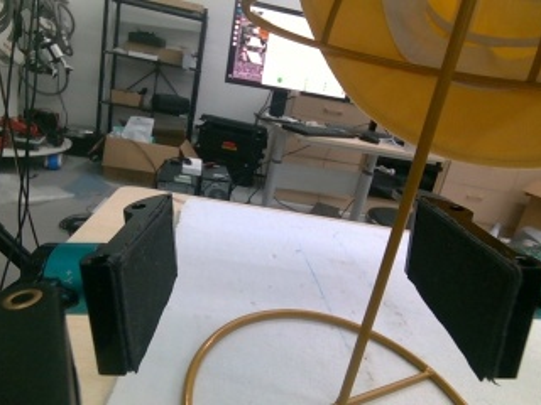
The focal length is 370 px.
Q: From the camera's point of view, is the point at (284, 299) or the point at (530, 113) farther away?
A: The point at (284, 299) sits farther back.
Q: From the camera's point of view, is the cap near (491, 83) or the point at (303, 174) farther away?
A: The point at (303, 174) sits farther back.
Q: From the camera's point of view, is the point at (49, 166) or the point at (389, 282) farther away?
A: The point at (49, 166) sits farther back.
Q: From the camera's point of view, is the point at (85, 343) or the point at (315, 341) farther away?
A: The point at (315, 341) sits farther back.
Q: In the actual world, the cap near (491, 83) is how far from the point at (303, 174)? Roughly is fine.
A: Around 1.95 m, point to point.
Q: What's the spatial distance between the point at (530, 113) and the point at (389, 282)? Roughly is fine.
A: roughly 0.22 m
